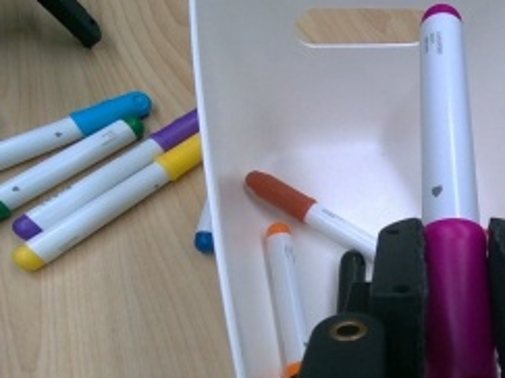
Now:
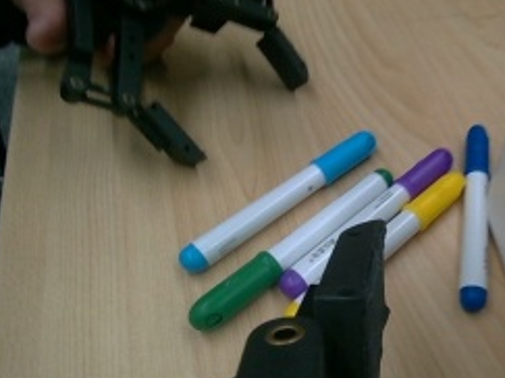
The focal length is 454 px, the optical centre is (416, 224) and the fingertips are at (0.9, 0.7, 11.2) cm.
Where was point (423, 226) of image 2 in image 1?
[174, 177]
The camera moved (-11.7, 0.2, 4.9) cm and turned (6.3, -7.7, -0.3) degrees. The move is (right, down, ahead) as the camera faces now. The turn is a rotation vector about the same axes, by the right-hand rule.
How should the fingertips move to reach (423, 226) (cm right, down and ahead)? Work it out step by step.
In image 1: (174, 177)
Lens distortion: small
Without the rotation = (174, 177) rotated by (-6.3, 7.7, 0.3) degrees = (249, 227)
Disparity in x = 249 − 423 = -174 px
Pixels from centre = 249 − 416 = -167 px
Depth = (focal length × move right − pixels from centre × move ahead) / disparity = (454 × (-11.7) − (-167) × 4.9) / (-174) = (-5311.8 − (-818.3)) / (-174) = -4493.5 / (-174) = 25.8 cm
Right of the camera = (x − centre x) × depth / focal length = (423 − 416) × 25.8 / 454 = 0.4 cm
Down from the camera = (y − centre y) × depth / focal length = (226 − 224) × 25.8 / 454 = 0.1 cm
From the fingertips = (right, down, depth) − fingertips = (0.4, 0.1, 25.8) − (0.9, 0.7, 11.2) = (-0.5, -0.6, 14.6) cm
If I closed now, would that point be between the fingertips? no
